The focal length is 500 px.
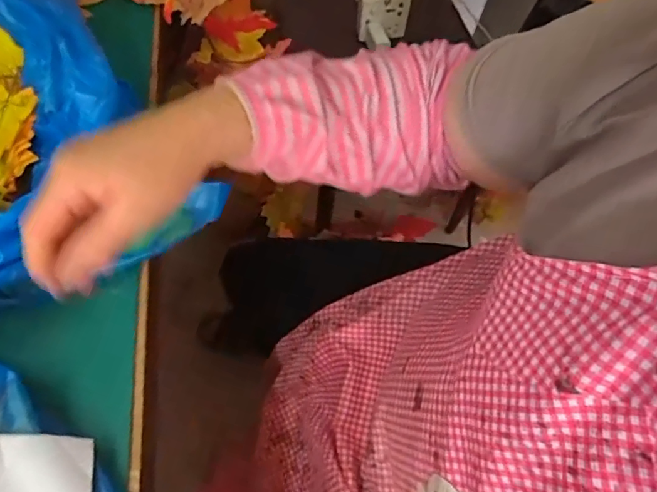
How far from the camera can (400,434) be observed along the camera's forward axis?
1.283 feet

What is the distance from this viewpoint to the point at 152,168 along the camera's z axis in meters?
0.27

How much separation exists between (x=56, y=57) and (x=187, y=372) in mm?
630

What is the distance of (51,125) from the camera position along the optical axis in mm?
372

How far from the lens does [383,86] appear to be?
34.0 centimetres

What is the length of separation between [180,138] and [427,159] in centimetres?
18.9

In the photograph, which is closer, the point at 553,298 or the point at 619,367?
the point at 619,367

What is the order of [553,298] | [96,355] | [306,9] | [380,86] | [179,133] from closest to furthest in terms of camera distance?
[553,298] < [179,133] < [380,86] < [96,355] < [306,9]

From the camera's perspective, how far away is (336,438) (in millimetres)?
492

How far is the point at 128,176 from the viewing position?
0.27m

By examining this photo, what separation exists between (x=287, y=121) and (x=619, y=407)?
0.22 meters

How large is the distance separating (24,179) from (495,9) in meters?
1.36

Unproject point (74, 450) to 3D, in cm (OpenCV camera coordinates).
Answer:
(-16.4, 13.1, 31.6)

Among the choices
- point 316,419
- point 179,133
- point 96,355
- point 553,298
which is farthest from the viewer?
point 316,419

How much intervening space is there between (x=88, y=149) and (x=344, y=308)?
338 mm

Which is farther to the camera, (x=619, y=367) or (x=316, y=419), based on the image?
(x=316, y=419)

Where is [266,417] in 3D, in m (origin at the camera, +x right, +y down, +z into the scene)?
(-0.076, 0.200, 0.597)

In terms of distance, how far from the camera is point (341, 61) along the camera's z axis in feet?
1.13

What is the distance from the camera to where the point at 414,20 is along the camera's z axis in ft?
3.09

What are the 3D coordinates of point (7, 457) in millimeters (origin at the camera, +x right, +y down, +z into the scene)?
(-194, 126, 291)

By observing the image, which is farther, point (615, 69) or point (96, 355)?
point (96, 355)

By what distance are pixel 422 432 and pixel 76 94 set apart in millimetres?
371

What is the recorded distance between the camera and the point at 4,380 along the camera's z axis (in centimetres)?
31.6
